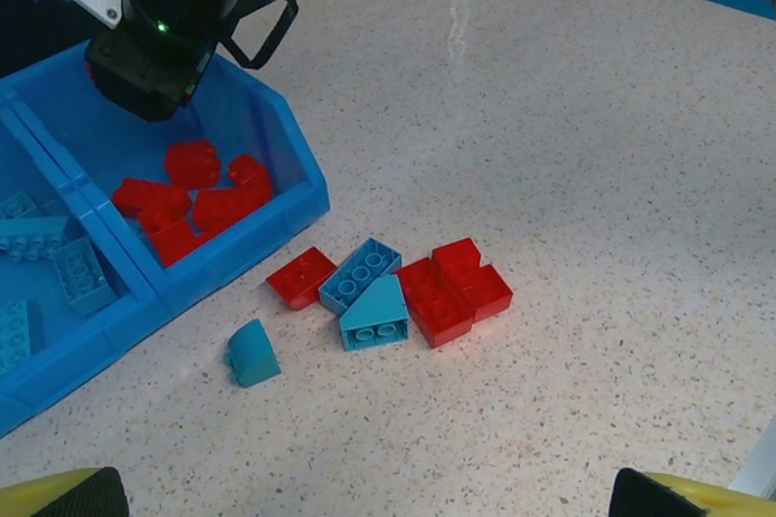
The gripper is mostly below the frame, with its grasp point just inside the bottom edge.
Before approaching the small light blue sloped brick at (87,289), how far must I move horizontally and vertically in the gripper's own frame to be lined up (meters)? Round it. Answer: Left by 0.22 metres, down by 0.09 metres.
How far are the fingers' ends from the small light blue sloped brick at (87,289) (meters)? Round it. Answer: 0.37 metres.
